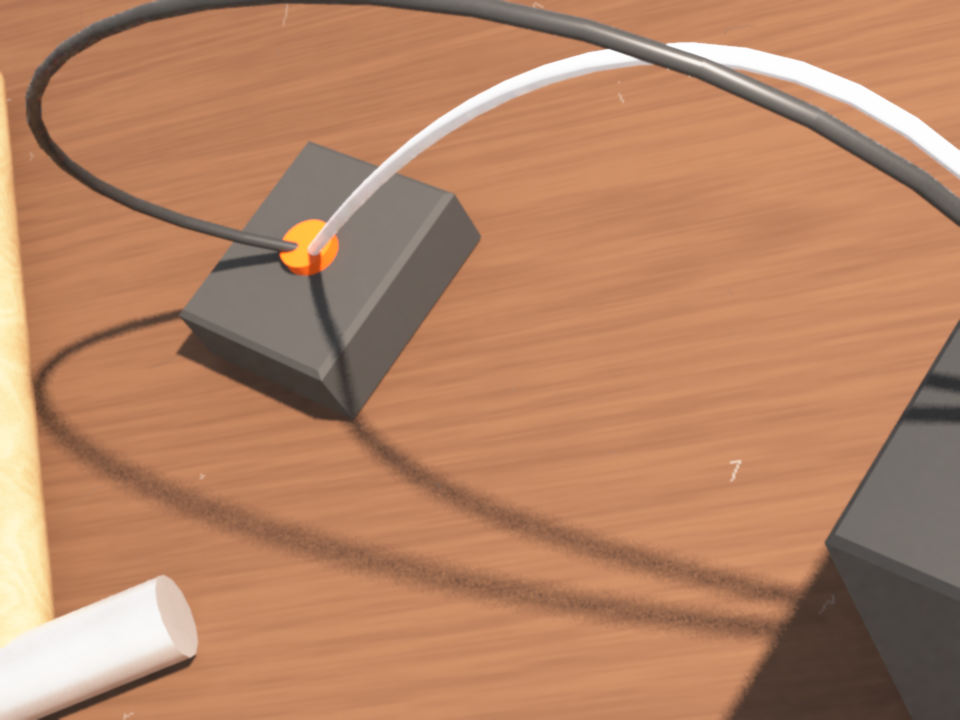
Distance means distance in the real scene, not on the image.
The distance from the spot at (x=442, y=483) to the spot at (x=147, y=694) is 112mm.
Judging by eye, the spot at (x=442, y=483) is 617mm from the camera.
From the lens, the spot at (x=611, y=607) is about 572mm away.
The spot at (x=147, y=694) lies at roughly 615mm from the camera.
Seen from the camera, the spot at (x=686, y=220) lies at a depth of 637mm.
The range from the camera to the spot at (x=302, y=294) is 642mm.
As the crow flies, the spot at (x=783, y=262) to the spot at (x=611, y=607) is 123mm.
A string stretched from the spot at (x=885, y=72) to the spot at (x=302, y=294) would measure 201mm.
